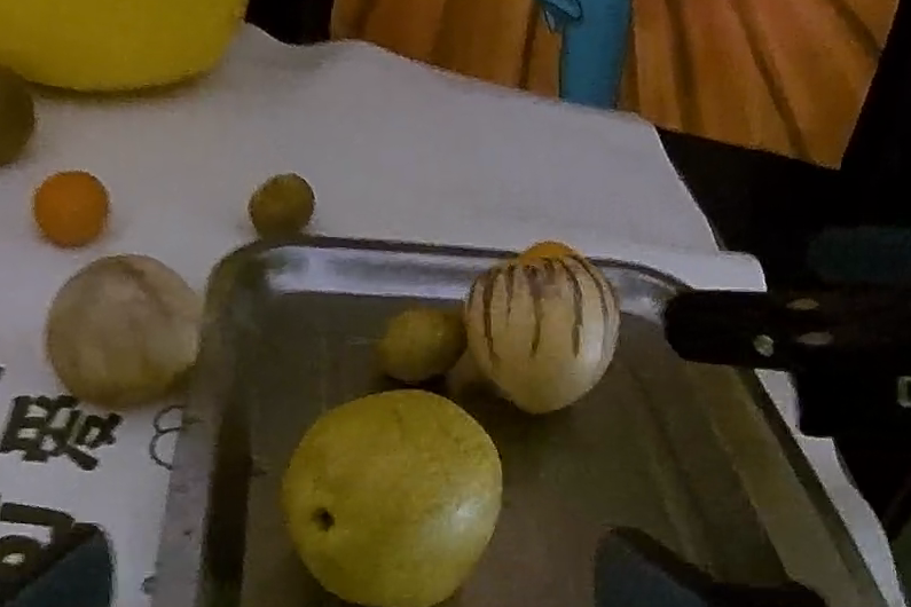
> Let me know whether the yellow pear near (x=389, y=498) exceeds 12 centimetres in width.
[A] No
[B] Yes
[A] No
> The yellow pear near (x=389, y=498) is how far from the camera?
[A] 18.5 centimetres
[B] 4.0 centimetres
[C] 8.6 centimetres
[A] 18.5 centimetres
